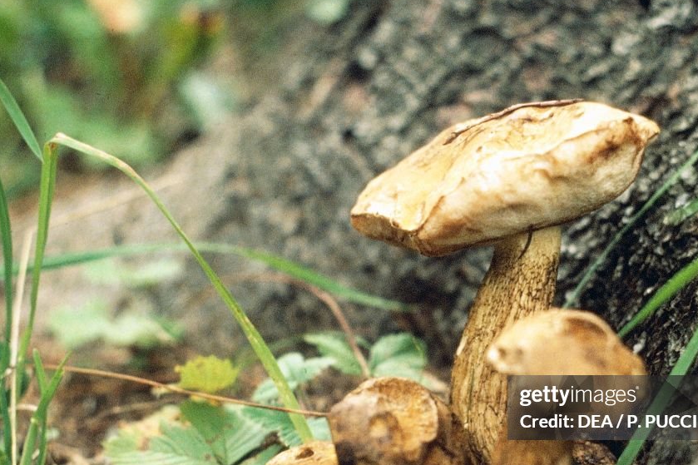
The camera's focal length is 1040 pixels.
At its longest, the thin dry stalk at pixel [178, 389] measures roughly 9.6 centimetres.
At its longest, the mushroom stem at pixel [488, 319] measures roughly 7.5 centimetres.
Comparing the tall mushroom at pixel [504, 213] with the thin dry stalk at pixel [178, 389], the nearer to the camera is the tall mushroom.
